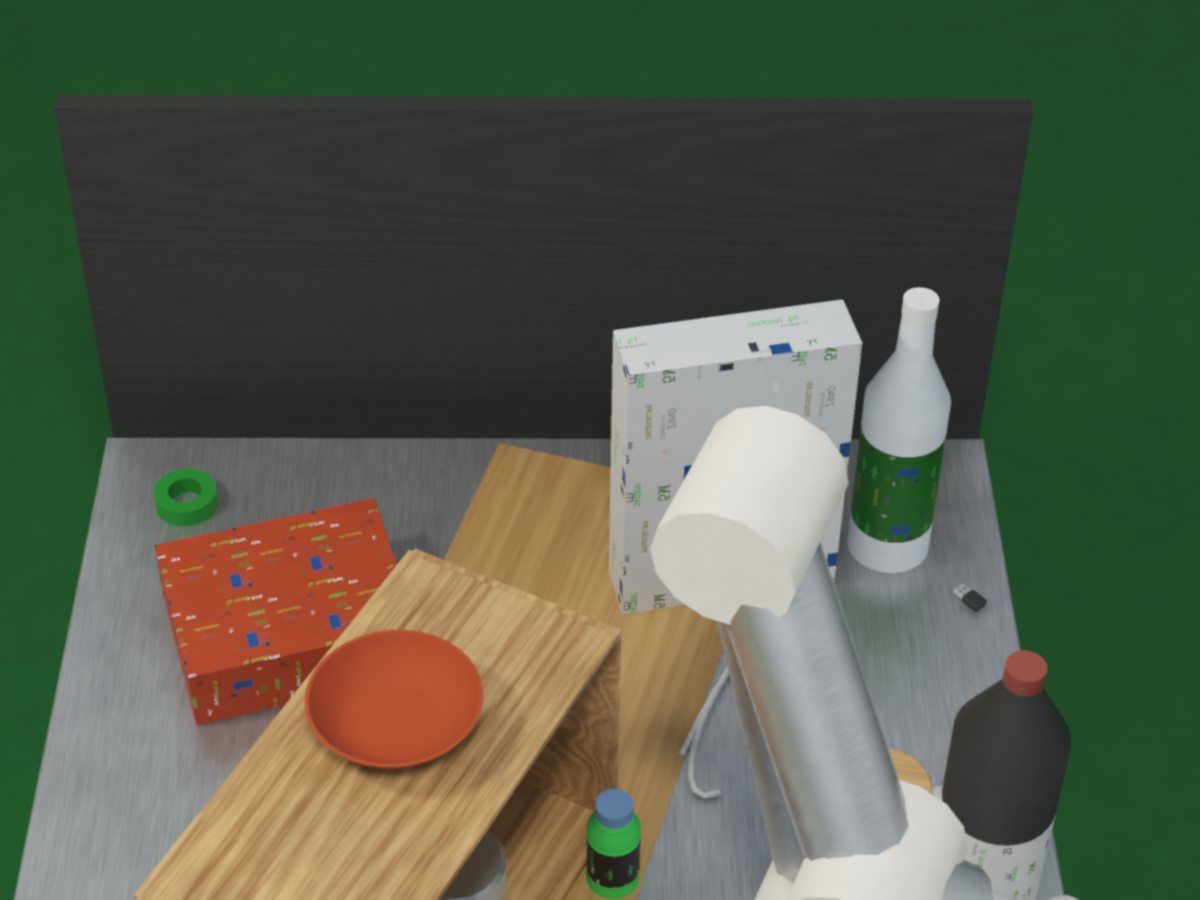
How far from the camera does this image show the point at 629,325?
232.6 centimetres

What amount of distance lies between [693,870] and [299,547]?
0.464 meters

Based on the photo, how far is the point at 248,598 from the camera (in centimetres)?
209.8

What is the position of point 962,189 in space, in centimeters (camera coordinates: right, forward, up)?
(33.6, 221.3, 24.1)

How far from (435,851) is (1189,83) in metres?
2.731

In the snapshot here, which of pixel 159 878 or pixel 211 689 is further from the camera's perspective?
pixel 211 689

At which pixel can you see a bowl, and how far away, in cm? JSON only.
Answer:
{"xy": [394, 698], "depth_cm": 178.9}

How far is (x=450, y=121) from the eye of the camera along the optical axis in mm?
2155

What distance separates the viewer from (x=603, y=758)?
195.4 centimetres

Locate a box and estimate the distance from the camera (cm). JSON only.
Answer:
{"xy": [268, 602], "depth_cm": 209.4}

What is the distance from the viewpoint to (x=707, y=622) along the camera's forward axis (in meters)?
2.171

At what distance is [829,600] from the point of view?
1.523 meters

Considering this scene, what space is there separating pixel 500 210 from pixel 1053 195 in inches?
70.05

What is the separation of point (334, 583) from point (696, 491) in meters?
0.690

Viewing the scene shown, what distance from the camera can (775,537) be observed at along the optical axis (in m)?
1.471

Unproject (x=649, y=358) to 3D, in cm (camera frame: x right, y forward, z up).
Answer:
(4.1, 198.5, 7.6)

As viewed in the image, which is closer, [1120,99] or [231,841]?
[231,841]

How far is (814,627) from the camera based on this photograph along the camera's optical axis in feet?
4.963

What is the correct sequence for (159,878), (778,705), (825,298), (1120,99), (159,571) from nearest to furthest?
(778,705)
(159,878)
(159,571)
(825,298)
(1120,99)
